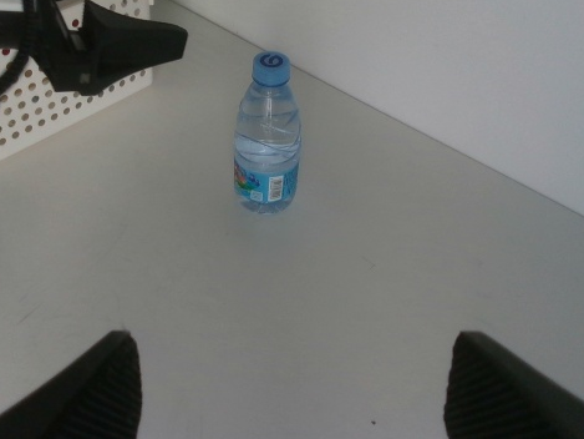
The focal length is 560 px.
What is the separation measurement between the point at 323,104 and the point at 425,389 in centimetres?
39.2

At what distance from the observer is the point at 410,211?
0.610 meters

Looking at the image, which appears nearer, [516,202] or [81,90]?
[81,90]

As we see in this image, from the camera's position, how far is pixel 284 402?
0.449 meters

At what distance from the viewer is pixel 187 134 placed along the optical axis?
2.170 feet

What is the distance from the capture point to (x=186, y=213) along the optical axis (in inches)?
22.65

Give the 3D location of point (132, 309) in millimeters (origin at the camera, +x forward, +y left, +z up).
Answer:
(489, 141, -80)

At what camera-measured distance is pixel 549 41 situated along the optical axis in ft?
1.781

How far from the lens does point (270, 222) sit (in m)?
0.580

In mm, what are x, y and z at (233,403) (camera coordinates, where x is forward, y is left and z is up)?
(443, 46, -145)

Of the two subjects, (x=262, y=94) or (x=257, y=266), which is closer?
(x=262, y=94)

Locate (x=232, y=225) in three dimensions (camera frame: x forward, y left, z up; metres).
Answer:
(0.572, 0.061, -0.006)

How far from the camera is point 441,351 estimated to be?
1.629 ft

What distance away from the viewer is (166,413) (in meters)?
0.430

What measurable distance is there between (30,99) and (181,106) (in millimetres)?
184

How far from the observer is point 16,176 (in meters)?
0.583

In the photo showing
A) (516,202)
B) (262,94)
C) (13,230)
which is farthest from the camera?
(516,202)

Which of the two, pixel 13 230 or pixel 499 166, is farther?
pixel 499 166

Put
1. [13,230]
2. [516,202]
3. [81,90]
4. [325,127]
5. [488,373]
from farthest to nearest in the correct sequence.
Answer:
[325,127] → [516,202] → [13,230] → [81,90] → [488,373]

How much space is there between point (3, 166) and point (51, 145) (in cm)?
5.7

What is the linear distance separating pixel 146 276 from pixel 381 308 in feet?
0.719

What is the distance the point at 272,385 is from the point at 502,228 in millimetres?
306

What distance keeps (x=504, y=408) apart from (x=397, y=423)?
1.243ft
